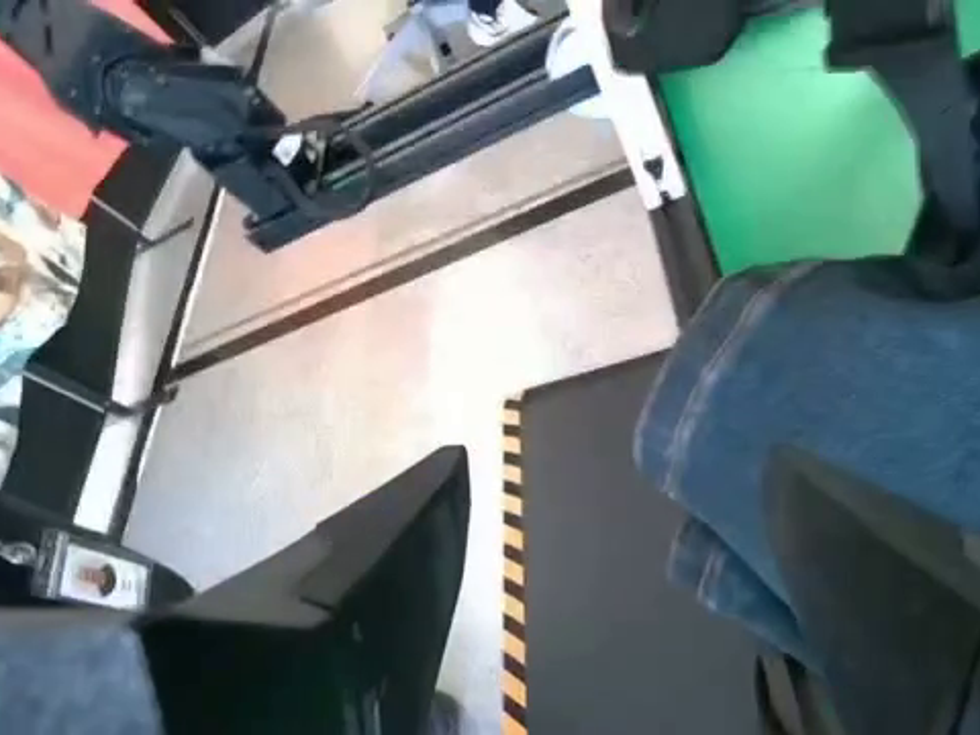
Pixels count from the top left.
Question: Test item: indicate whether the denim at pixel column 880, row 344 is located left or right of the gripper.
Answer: Right.

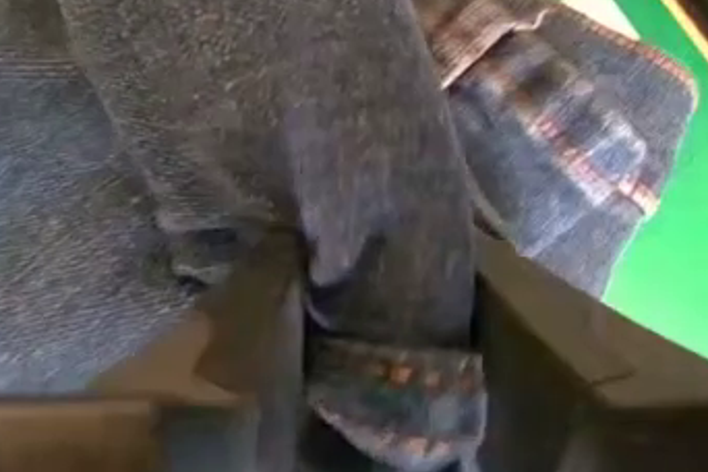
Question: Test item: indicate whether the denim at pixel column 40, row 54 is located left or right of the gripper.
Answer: Left.

